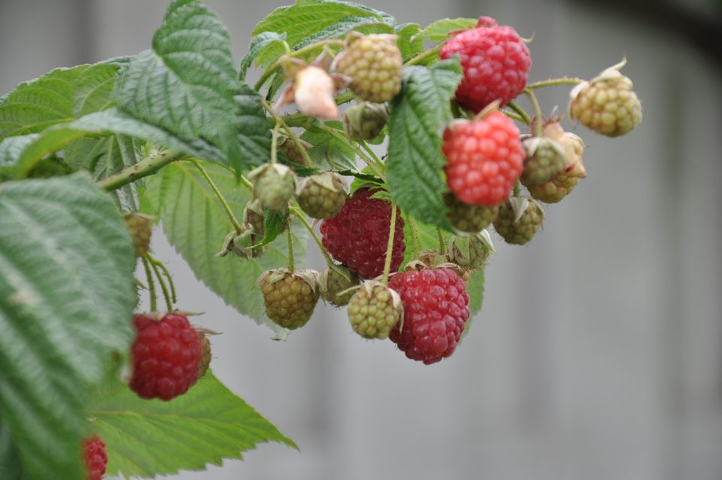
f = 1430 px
From the image, the width of the dark red raspberry at column 489, row 64 is estimated at 18 mm.
The physical width of the unripe green raspberry at column 607, row 104 comes out to 14 mm.
Lengthwise, the ripe red raspberry at column 430, row 313 comes in at around 21 mm.
